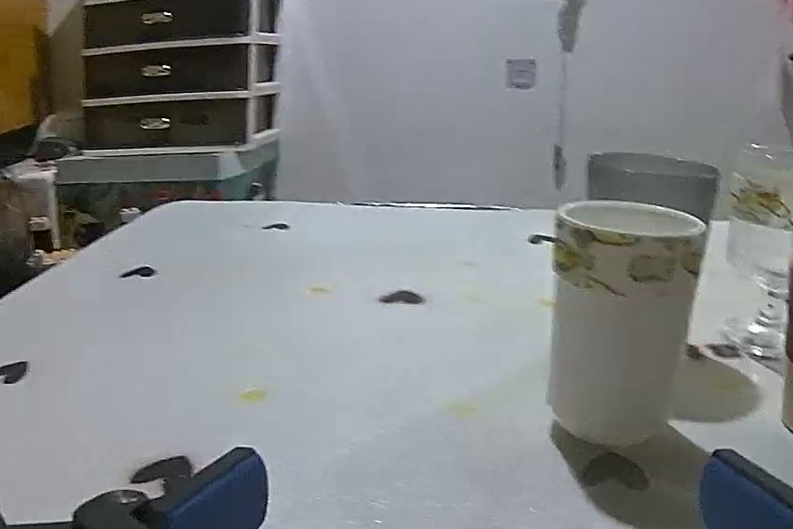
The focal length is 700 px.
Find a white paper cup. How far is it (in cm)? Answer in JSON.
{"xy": [627, 264], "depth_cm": 27.1}
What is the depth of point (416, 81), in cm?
128.3
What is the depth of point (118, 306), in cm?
44.4
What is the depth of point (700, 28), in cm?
123.7
